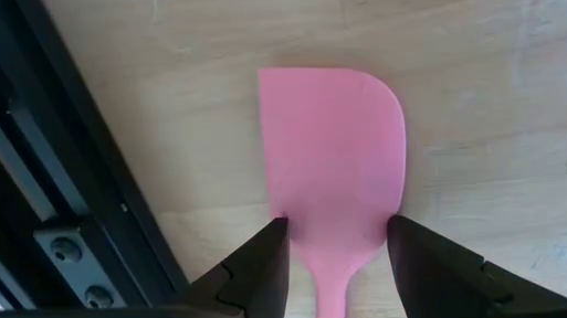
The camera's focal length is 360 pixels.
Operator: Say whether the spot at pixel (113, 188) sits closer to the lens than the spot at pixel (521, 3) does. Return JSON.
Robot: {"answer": false}
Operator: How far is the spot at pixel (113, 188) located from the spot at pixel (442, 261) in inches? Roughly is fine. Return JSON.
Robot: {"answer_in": 4}
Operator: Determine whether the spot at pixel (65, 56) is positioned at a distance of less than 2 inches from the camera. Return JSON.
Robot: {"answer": false}
